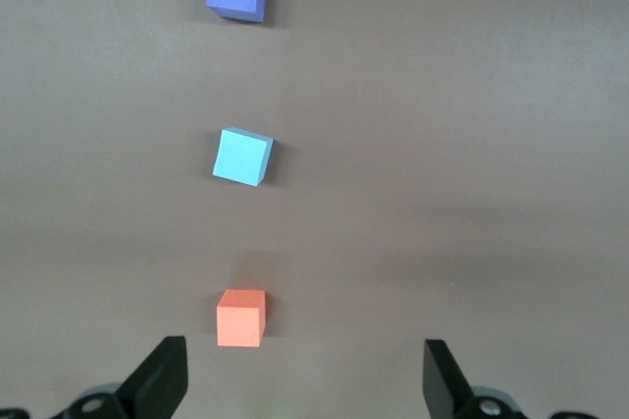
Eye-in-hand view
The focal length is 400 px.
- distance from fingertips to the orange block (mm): 442
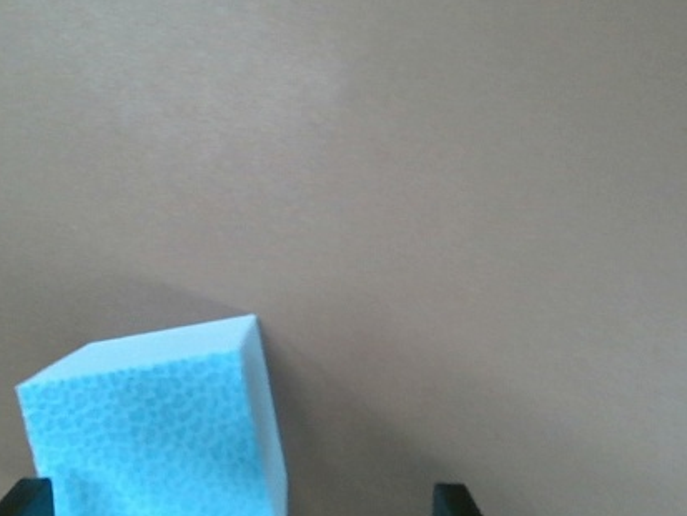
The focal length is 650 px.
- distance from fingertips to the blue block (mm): 31
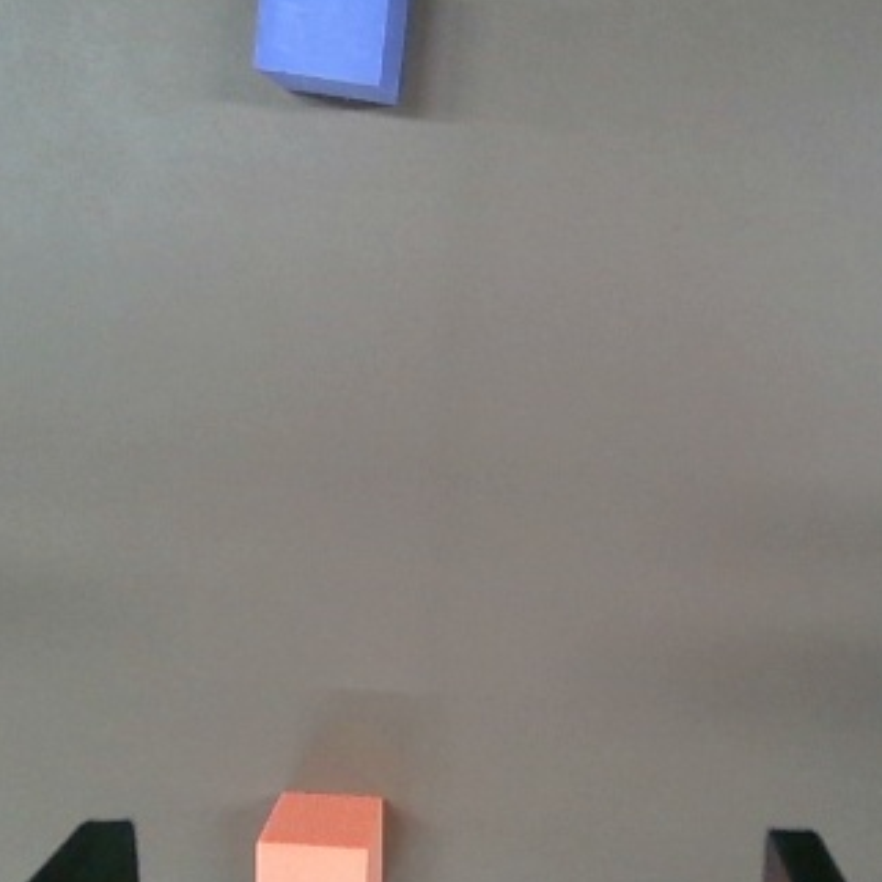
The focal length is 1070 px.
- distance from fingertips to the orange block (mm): 448
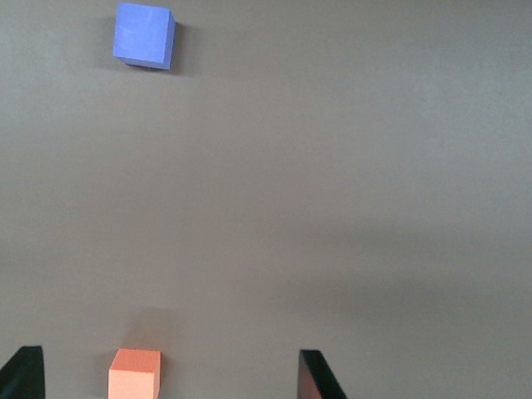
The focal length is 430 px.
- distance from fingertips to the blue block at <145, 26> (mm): 419
